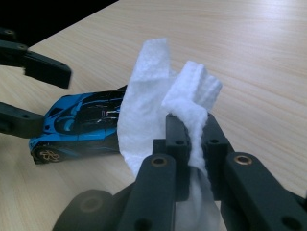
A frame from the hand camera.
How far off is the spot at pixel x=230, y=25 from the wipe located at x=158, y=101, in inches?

about 10.0 in

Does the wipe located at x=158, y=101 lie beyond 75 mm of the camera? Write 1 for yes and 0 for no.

1

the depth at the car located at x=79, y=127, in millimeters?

about 186 mm

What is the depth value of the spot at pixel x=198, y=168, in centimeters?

about 7.1 cm

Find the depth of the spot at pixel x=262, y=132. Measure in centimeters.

about 16.2 cm

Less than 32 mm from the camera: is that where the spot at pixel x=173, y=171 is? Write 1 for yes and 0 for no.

0

